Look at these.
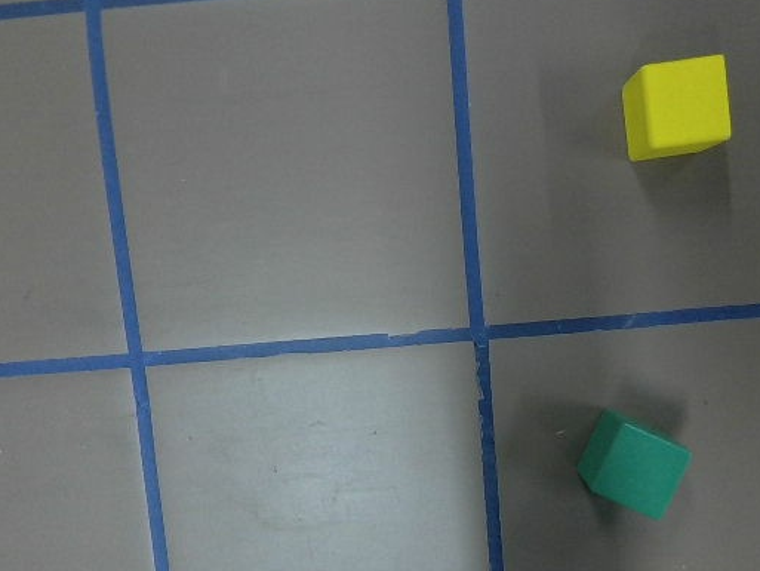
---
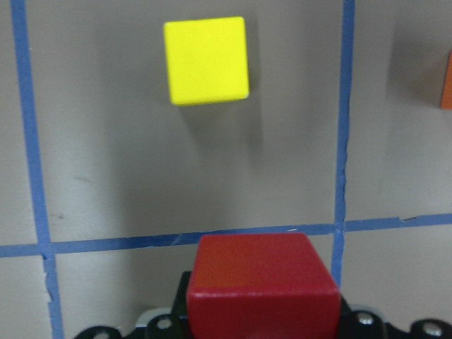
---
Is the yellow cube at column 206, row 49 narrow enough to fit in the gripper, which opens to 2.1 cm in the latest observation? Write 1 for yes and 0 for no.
0

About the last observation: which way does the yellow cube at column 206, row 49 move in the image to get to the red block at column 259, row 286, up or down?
down

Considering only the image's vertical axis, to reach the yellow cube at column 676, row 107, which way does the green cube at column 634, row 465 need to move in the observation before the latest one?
up

